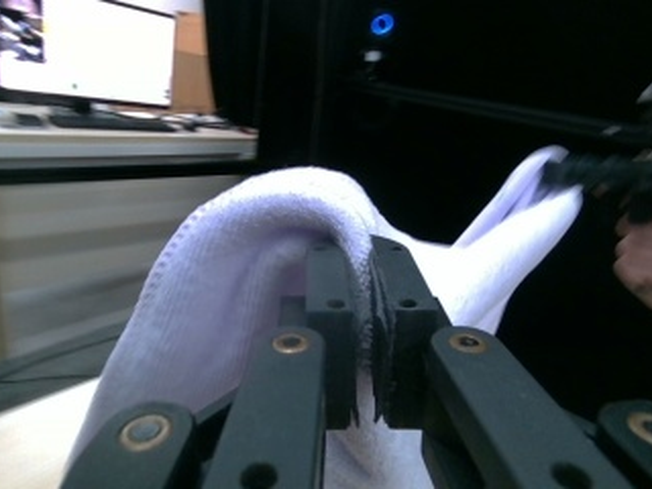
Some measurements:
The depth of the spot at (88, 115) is 1.59 m.
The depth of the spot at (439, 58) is 1.24 m.
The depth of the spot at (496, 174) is 1.19 m.
